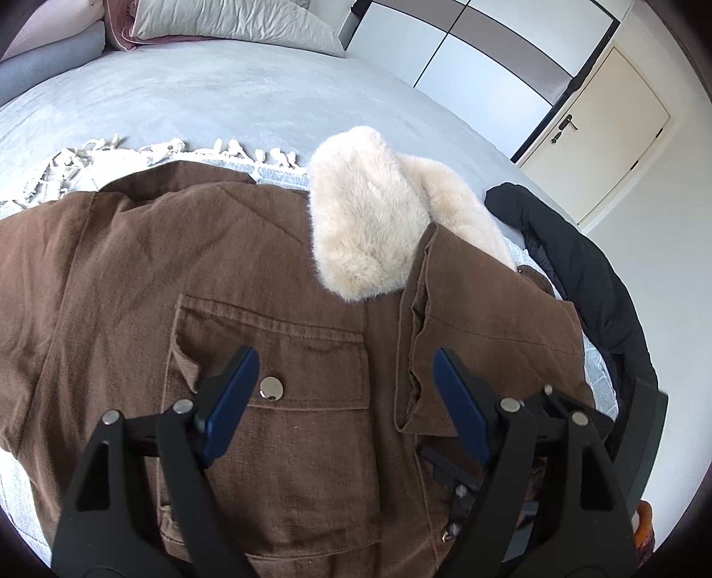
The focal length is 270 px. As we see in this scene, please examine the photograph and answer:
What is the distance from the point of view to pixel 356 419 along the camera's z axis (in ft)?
0.46

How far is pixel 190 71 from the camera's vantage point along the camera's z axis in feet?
1.16

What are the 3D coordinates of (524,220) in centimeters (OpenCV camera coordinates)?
(28.9, -9.9, 36.6)

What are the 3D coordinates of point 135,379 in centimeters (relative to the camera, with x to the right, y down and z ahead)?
(-9.9, 4.6, 9.5)

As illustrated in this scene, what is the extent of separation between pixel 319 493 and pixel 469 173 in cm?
61.7

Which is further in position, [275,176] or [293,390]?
[275,176]

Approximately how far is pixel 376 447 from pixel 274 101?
0.48 meters

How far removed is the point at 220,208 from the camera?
0.526 ft

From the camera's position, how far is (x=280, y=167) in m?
0.26

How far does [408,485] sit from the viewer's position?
127mm

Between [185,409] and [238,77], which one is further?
[238,77]

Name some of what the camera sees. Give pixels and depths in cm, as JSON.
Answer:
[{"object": "shiny metal snap", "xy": [272, 388], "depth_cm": 12.8}, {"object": "brown jacket", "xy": [134, 276], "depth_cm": 11.3}, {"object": "bed", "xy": [200, 98], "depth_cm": 30.1}]

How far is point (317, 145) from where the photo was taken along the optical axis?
32.8 cm

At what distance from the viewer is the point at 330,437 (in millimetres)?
129

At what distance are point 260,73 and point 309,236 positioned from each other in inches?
20.22

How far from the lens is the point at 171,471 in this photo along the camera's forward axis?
0.04 meters

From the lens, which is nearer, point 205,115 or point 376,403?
point 376,403

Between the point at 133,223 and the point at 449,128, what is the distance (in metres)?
0.85
